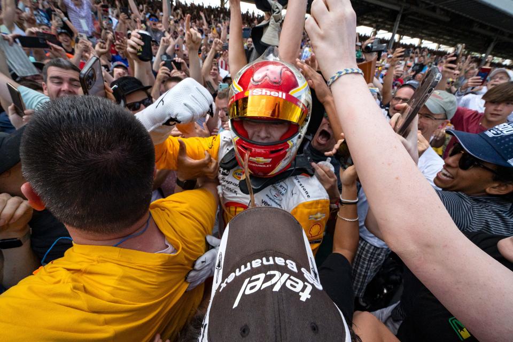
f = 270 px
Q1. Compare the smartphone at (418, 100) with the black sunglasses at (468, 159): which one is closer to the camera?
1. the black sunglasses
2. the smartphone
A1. 2. the smartphone

